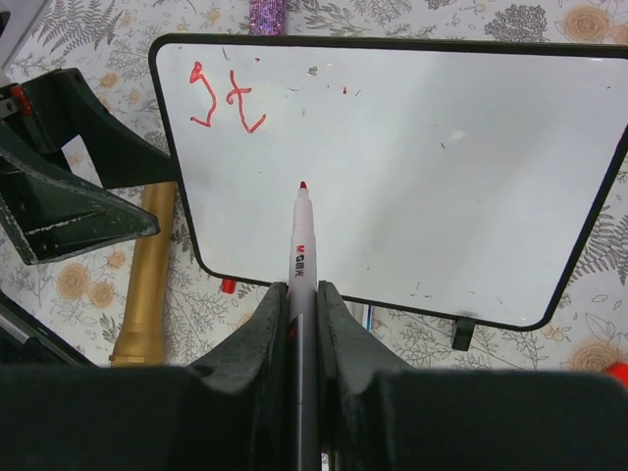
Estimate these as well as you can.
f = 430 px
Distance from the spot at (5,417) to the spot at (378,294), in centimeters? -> About 33.6 centimeters.
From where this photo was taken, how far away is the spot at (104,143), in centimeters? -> About 34.5 centimeters.
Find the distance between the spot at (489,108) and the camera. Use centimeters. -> About 24.7 centimeters.
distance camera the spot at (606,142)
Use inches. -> About 9.4 inches.
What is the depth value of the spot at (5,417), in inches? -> About 1.2 inches.
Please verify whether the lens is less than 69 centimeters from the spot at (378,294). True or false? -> True.
